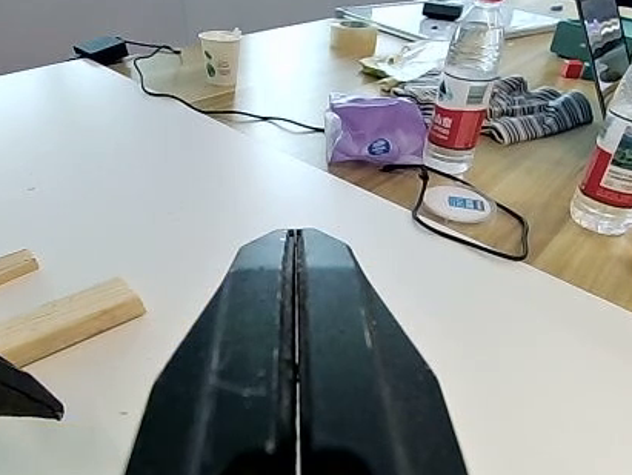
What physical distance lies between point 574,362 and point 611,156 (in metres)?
0.23

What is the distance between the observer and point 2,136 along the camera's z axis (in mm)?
609

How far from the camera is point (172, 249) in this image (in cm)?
43.8

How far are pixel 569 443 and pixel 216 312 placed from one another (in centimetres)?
31.2

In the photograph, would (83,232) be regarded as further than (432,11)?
No

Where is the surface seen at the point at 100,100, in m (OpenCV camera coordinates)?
(-0.346, -0.220, 0.726)

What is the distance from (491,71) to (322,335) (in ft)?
1.81

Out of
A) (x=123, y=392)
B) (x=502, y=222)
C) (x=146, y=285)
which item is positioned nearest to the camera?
(x=123, y=392)

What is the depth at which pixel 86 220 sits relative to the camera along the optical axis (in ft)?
1.53

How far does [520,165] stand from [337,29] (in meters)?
0.64

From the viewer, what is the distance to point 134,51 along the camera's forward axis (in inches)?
38.70

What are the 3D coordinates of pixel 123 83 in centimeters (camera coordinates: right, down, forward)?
(-33.5, -26.8, 79.0)

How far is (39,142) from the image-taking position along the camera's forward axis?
60.1 centimetres

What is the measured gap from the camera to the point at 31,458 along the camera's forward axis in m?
0.27

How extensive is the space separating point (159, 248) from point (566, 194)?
0.48 m

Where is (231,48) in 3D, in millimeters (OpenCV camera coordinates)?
(-152, -339, 818)

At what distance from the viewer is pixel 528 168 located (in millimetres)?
641

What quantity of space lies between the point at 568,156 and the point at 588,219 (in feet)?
0.64

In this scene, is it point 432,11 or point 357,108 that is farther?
point 432,11

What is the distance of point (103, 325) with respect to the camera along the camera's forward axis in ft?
1.16

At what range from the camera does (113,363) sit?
1.090 feet

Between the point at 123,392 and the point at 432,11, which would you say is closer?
the point at 123,392

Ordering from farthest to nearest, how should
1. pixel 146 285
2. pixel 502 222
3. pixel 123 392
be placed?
1. pixel 502 222
2. pixel 146 285
3. pixel 123 392
